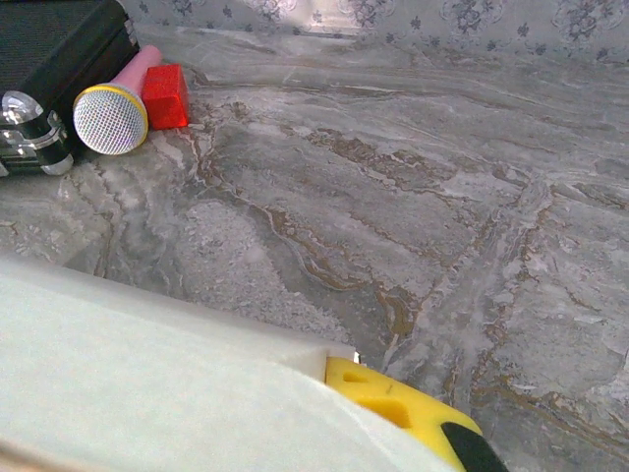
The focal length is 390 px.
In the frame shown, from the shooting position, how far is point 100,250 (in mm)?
245

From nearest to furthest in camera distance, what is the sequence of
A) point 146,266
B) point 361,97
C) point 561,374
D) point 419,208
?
1. point 561,374
2. point 146,266
3. point 419,208
4. point 361,97

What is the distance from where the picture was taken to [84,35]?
316 mm

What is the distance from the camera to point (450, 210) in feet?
0.85

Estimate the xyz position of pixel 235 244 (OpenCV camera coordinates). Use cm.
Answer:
(-5.1, 0.5, 24.5)

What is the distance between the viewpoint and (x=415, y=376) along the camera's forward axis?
0.19 meters

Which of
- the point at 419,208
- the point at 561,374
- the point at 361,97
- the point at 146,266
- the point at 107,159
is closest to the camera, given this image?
the point at 561,374

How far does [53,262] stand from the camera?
24.0cm

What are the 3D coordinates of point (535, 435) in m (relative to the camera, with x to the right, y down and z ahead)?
(0.097, 0.088, 0.167)

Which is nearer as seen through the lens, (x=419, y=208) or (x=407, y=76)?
(x=419, y=208)

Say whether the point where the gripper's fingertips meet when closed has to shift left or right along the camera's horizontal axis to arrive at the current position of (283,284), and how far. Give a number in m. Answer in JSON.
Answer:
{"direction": "left", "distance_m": 0.020}

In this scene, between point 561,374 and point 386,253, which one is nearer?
point 561,374

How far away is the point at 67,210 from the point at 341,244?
19.5cm

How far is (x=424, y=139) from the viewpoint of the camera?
0.31 metres

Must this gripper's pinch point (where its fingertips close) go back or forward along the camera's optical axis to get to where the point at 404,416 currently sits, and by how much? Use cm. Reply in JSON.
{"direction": "back", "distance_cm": 2.2}

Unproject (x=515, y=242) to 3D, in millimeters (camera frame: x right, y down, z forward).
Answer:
(125, 4, 239)

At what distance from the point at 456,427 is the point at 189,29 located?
21.21 inches

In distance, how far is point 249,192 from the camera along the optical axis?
0.908 ft

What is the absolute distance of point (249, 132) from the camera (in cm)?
32.7

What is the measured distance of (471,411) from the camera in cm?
17.5

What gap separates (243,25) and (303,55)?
122 mm

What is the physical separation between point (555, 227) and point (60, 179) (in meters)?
0.36

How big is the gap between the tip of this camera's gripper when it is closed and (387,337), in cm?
11.4

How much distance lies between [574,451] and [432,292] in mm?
93

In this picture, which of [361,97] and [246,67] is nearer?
[361,97]

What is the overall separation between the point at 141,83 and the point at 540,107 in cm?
35.4

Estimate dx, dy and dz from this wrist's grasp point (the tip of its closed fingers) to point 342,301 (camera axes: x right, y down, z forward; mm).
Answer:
(14, 1, 122)
